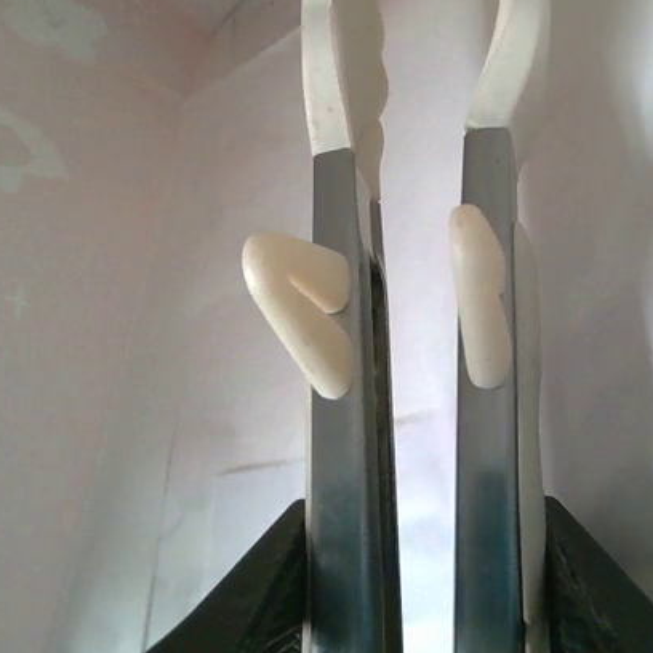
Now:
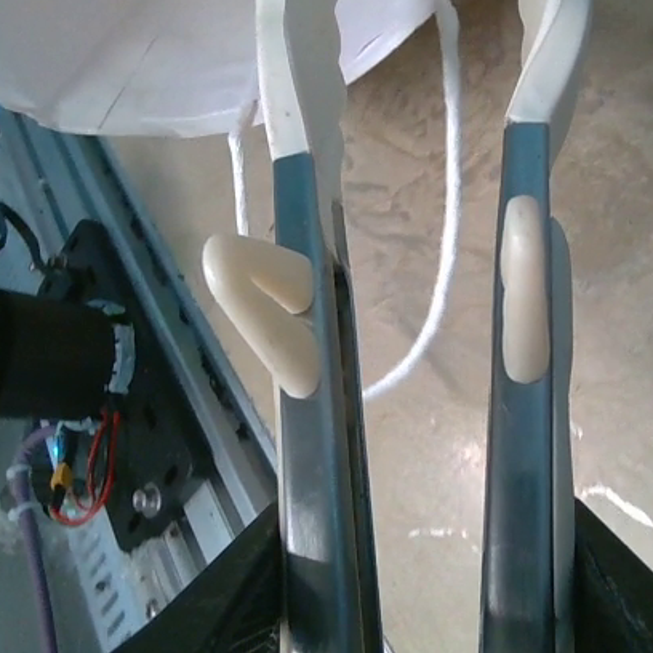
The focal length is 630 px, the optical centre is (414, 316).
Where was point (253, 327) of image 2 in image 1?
moved
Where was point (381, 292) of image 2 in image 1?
hidden
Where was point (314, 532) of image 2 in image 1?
moved
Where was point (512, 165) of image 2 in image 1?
moved
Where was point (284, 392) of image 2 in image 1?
moved
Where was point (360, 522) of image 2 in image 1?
on the gripper
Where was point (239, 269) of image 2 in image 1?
moved
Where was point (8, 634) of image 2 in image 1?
out of view
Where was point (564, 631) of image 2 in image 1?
on the gripper
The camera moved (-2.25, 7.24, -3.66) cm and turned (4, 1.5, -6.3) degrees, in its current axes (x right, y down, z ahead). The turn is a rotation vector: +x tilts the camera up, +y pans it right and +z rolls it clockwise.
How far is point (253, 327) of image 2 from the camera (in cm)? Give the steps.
Same point in image 1: it moved, so can't triangulate
Depth by eye ≈ 8.3 cm
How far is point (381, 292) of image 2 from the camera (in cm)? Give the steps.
Same point in image 1: hidden, so can't triangulate
Depth by eye ≈ 24.6 cm
